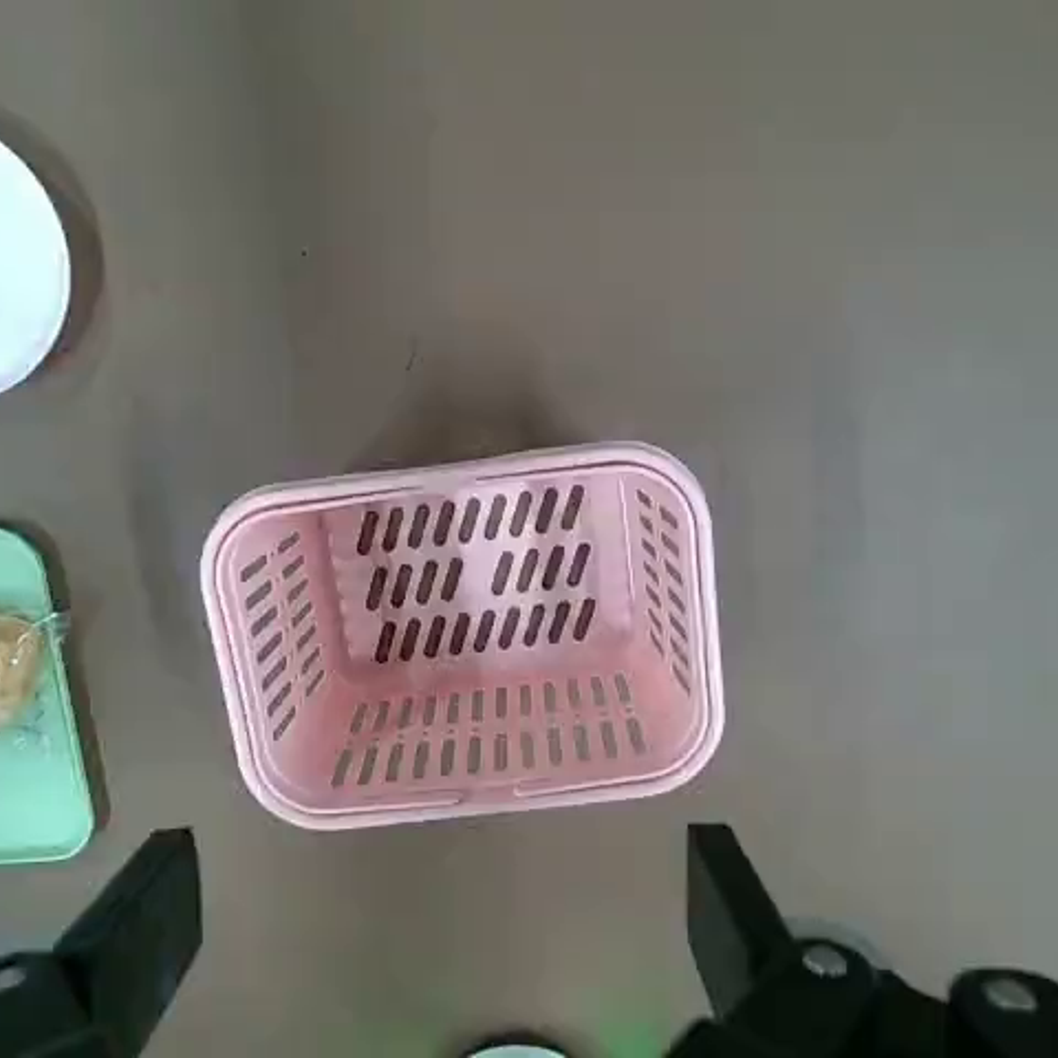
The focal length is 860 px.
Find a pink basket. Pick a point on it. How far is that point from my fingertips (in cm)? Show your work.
Where the fingertips would meet: pixel (449, 831), depth ≈ 15.6 cm
Pink basket: pixel (472, 638), depth ≈ 62.5 cm
Forward = object depth - fingertip depth = 62.5 - 15.6 = 46.9 cm
Right of the fingertips ≈ -0.9 cm
Down from the fingertips ≈ 2.2 cm
Distance = √(forward² + right² + down²) = √(46.9² + (-0.9)² + 2.2²) = 47.0 cm
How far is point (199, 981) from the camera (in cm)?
69.4
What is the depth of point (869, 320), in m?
0.566
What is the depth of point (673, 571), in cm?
50.2
